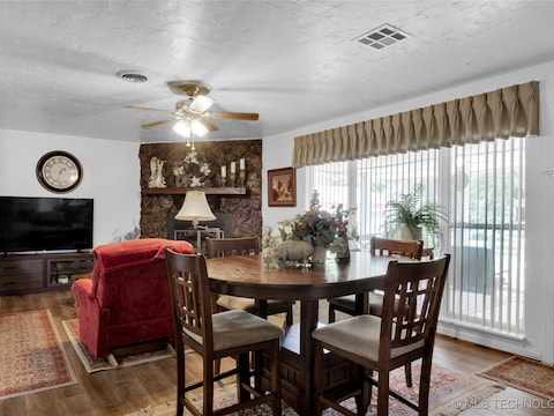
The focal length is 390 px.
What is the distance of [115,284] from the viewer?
294 cm

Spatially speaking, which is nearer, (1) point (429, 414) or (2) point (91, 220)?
(1) point (429, 414)

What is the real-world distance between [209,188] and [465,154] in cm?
375

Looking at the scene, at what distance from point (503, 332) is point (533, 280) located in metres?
0.55

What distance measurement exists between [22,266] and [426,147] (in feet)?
17.8

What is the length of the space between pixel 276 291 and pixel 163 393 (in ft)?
4.49

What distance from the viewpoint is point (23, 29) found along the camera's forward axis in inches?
96.6

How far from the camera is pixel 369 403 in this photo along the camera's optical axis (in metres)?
2.49

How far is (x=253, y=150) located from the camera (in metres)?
6.20

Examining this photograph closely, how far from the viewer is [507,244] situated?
11.5ft

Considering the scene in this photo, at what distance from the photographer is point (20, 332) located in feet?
12.4

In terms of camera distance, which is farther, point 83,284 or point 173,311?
point 83,284

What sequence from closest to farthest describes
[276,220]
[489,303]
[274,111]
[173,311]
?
[173,311] < [489,303] < [274,111] < [276,220]

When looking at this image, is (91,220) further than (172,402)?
Yes

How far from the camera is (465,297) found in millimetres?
3807

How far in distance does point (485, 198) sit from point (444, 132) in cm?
71

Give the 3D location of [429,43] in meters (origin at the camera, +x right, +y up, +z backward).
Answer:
(1.06, 1.15, -2.77)

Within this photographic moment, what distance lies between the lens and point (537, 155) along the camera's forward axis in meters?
3.30

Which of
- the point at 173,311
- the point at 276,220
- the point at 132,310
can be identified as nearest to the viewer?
the point at 173,311

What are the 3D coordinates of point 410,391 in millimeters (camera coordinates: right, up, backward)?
(911, -1256, -2716)

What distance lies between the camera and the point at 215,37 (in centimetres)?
259

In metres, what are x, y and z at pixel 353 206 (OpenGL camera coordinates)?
(0.95, 0.02, -4.91)

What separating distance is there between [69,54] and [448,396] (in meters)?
3.64
